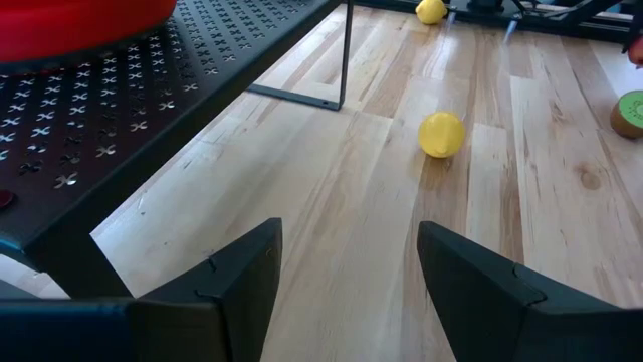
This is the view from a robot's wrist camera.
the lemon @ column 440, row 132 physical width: 4.3 cm
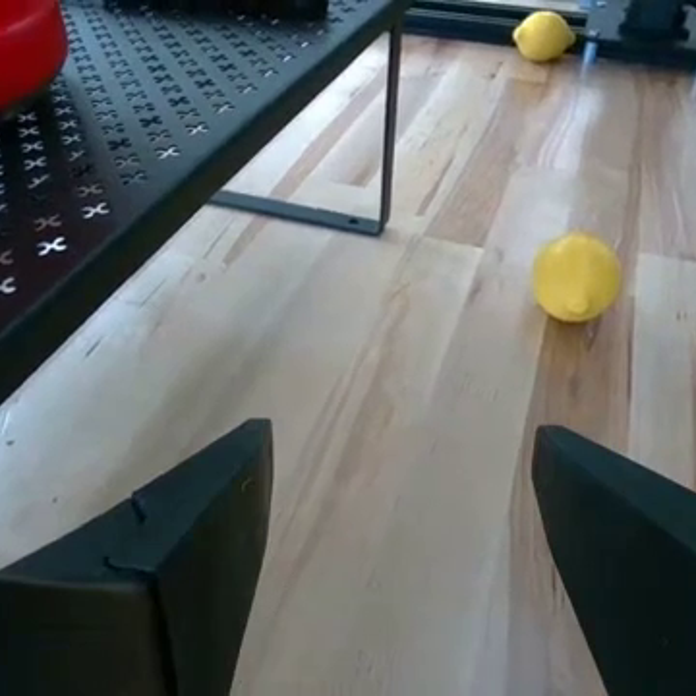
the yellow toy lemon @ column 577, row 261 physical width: 4.2 cm
